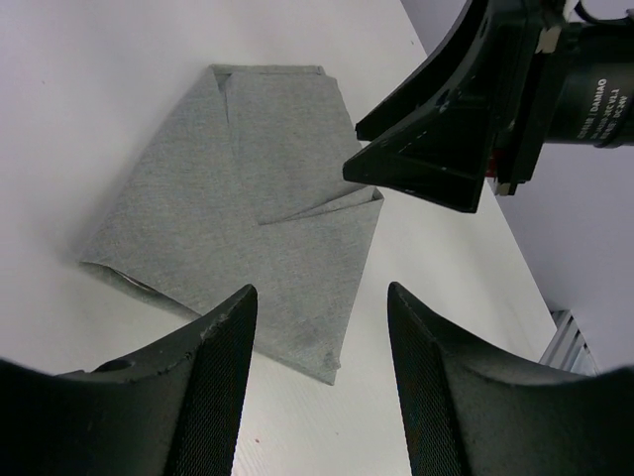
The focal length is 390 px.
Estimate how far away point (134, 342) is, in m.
0.28
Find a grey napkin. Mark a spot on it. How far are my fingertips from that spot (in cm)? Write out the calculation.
Where the fingertips would meet: pixel (318, 288), depth: about 14.9 cm
Grey napkin: pixel (236, 197), depth: about 36.4 cm
Forward = object depth - fingertip depth = 36.4 - 14.9 = 21.5 cm
Right of the fingertips: about -7.9 cm
Down from the fingertips: about -5.8 cm
Straight-line distance = sqrt(forward^2 + right^2 + down^2) = sqrt(21.5^2 + (-7.9)^2 + (-5.8)^2) = 23.6 cm
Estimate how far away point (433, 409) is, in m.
0.08
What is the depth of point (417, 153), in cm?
21.3
